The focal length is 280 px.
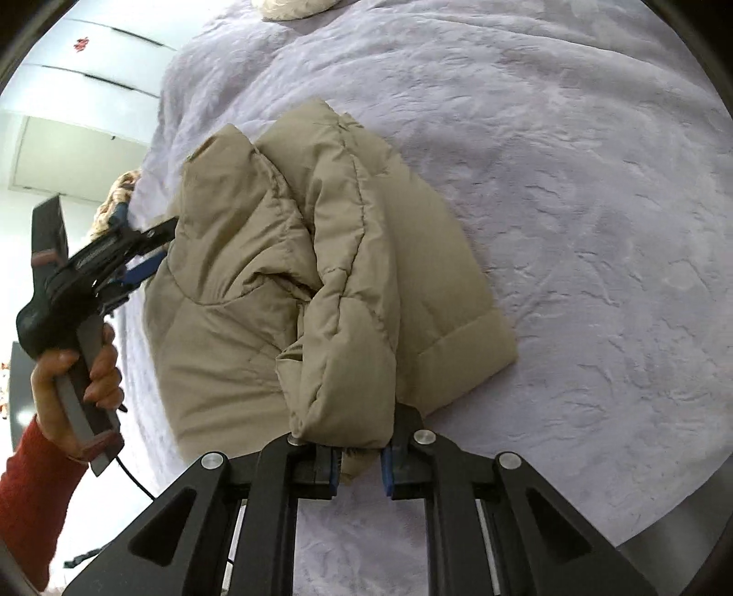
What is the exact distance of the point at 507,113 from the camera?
0.470 feet

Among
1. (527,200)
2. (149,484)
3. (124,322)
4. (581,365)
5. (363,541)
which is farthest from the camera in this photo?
(124,322)

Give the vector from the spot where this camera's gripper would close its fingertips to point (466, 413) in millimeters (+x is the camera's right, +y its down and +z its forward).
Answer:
(59, 20, 15)

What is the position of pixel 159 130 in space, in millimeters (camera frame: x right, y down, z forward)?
(-641, -582, 578)

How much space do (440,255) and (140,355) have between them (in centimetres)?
72.8

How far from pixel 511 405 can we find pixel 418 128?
0.21 m

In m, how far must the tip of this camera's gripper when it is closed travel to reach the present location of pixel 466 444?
0.07

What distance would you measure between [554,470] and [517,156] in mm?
192

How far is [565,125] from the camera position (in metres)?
0.12

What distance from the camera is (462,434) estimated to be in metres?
0.14

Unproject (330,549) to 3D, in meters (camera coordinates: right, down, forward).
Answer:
(-0.026, 0.204, 0.180)

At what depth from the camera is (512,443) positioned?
0.13 meters

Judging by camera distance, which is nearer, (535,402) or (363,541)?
(535,402)

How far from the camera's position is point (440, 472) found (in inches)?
2.38

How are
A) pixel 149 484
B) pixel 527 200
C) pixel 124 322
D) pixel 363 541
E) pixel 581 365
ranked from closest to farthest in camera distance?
pixel 581 365
pixel 527 200
pixel 363 541
pixel 149 484
pixel 124 322

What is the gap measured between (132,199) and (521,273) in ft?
3.65

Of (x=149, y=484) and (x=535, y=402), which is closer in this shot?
(x=535, y=402)

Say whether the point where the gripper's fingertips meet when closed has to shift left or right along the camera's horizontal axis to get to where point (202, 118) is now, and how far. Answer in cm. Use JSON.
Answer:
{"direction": "left", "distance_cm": 37.1}

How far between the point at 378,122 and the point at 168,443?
2.078 ft

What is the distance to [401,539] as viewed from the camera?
0.15 m

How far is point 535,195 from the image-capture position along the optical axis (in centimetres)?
13.4

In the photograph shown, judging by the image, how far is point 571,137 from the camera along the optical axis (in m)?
0.12

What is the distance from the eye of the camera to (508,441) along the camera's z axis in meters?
0.13

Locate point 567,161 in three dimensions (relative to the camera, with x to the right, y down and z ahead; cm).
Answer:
(13.0, -9.5, 12.2)

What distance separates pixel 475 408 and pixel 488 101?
8.48 inches

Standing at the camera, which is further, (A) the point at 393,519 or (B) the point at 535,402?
(A) the point at 393,519

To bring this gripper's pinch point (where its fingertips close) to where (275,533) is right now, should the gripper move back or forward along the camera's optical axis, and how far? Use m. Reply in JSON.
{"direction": "back", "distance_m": 0.087}
